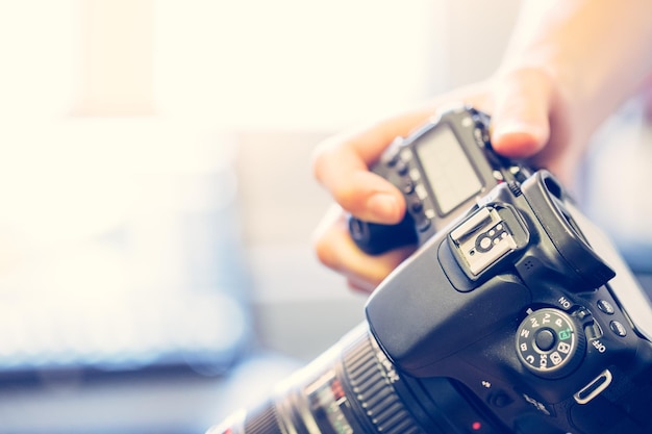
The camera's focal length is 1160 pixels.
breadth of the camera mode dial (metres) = 0.022
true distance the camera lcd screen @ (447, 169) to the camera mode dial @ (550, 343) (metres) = 0.092
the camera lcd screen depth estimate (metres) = 0.425
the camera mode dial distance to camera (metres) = 0.356
